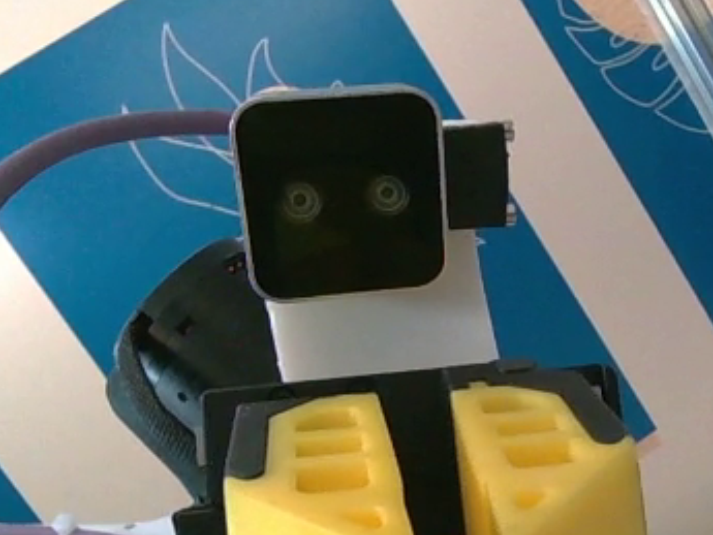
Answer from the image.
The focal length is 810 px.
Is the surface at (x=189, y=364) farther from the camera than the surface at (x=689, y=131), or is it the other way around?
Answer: the surface at (x=689, y=131)
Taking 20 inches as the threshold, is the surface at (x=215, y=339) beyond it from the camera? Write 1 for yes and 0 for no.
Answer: 0
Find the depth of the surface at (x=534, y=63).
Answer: around 31.4 inches
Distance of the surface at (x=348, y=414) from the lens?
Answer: around 5.6 inches
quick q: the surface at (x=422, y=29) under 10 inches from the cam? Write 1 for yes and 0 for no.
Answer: 0
